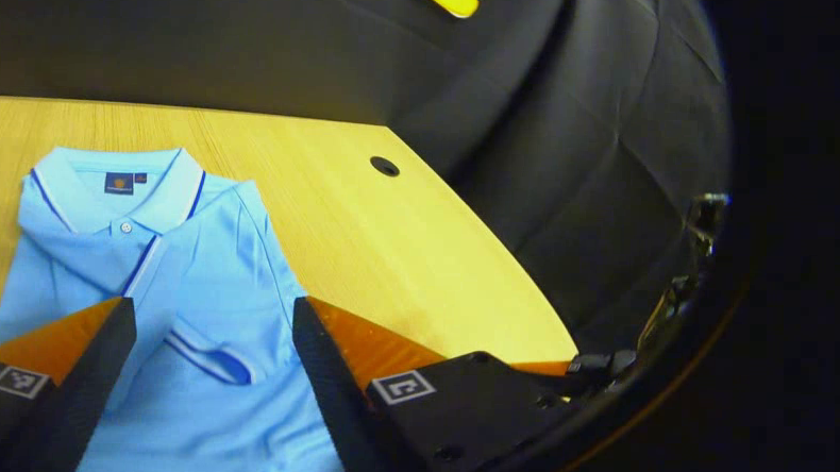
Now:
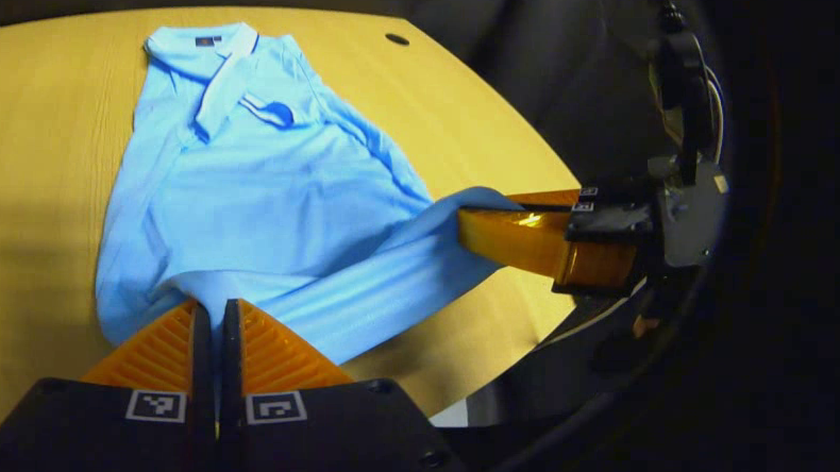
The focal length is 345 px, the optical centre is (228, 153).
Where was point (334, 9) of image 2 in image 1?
[308, 115]
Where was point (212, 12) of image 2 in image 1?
[141, 116]
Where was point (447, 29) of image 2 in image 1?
[430, 139]
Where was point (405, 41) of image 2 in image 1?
[394, 170]
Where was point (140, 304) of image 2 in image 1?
out of view
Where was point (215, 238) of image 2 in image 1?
out of view
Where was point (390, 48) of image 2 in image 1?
[375, 180]
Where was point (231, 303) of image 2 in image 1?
out of view
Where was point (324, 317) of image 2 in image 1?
out of view
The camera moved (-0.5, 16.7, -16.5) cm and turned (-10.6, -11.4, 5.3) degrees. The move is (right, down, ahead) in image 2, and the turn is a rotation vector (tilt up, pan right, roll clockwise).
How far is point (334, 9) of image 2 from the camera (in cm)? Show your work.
Match in image 1: (308, 115)
Lens distortion: too large to triangulate
Depth by eye ≈ 64.5 cm
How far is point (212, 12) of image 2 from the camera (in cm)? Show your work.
Match in image 1: (141, 116)
Lens distortion: too large to triangulate
Depth by eye ≈ 58.1 cm
